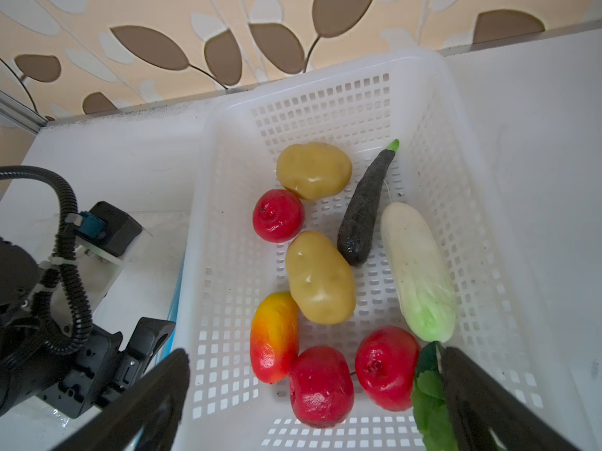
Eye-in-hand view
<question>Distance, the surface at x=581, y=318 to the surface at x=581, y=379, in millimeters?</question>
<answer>roughly 49 mm</answer>
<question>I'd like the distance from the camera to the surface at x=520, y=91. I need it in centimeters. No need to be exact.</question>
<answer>roughly 31 cm</answer>
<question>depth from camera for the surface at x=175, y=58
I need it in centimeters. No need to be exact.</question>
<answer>roughly 46 cm</answer>
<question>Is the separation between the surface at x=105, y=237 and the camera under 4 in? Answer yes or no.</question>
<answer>no</answer>
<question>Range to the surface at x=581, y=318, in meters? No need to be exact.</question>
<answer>roughly 0.22 m</answer>
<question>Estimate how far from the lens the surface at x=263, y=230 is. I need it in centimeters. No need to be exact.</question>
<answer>roughly 29 cm</answer>
